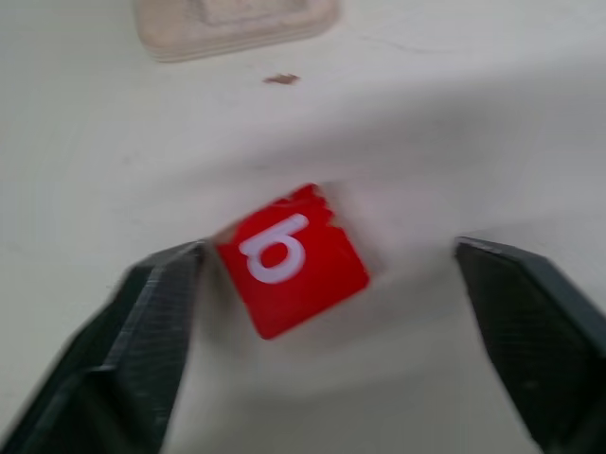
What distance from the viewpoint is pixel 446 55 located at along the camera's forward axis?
0.383 feet

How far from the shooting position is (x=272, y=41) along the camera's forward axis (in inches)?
4.55

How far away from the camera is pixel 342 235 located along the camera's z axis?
0.095 m

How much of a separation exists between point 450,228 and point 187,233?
0.242 feet

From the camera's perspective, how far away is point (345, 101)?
0.114 m

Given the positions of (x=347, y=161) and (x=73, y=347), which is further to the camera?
(x=347, y=161)

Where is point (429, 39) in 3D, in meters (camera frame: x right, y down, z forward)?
(0.042, -0.059, 0.118)

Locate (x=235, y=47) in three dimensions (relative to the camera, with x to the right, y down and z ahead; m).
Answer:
(-0.019, -0.055, 0.115)

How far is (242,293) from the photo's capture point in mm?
94

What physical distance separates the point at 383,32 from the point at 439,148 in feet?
0.139

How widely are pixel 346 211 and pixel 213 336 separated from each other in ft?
0.163

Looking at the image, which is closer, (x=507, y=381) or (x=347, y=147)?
(x=507, y=381)

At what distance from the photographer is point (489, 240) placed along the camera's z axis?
103mm

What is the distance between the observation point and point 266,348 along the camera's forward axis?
98 millimetres

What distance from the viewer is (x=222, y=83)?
0.115 m

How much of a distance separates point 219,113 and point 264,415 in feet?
0.280

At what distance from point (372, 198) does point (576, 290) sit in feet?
0.175

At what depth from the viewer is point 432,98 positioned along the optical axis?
113 millimetres

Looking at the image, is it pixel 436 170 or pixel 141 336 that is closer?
pixel 141 336

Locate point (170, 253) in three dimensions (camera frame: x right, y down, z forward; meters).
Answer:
(-0.029, 0.006, 0.087)
